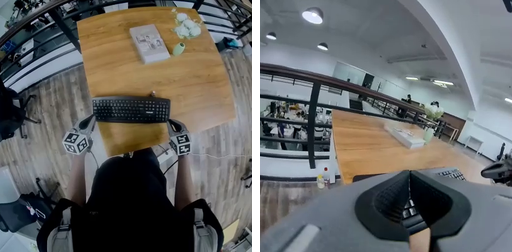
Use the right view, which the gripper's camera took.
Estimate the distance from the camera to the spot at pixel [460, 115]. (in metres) 4.18 metres.
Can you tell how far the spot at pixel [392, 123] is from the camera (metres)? 0.91 metres.
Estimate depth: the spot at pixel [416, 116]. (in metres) 1.40 metres.
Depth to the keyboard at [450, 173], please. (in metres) 0.30 metres.
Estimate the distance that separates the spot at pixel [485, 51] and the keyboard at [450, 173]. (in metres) 3.67 metres.
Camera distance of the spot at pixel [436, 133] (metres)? 2.32 metres.
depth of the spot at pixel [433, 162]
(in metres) 0.44 metres.
